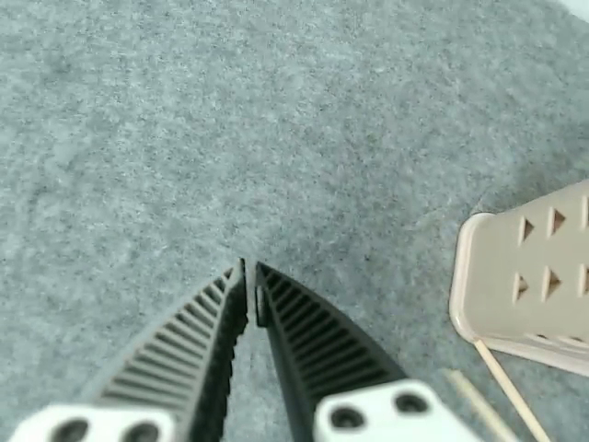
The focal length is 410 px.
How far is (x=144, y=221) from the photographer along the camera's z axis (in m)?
0.194

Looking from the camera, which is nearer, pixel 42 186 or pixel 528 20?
pixel 42 186

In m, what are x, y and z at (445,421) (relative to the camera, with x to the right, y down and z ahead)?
(0.026, 0.034, 0.072)

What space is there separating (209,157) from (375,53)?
118 millimetres

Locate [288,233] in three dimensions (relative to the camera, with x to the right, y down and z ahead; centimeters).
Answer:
(-0.3, 0.5, 20.4)

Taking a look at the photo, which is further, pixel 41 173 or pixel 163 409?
pixel 41 173

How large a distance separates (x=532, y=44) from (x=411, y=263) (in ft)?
0.610

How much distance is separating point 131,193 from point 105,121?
1.57 inches

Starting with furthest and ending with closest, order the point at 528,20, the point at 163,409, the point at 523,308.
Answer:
the point at 528,20, the point at 523,308, the point at 163,409

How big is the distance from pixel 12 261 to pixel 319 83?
0.172 meters

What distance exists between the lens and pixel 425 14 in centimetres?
26.5

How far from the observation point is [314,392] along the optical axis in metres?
0.081

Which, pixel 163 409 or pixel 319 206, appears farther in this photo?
pixel 319 206

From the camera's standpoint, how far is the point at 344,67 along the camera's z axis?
0.236 metres

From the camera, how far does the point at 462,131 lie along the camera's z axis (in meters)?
0.243

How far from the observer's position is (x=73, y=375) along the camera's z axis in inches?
6.87

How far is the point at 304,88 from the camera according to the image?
0.227 meters

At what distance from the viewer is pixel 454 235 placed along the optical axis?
0.224 m

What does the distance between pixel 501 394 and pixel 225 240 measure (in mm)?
153

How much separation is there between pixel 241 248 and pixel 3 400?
0.115 metres

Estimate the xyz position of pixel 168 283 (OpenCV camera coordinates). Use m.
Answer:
(-0.057, 0.027, 0.189)

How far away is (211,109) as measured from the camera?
0.214 metres

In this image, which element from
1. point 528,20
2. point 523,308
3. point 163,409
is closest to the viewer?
point 163,409
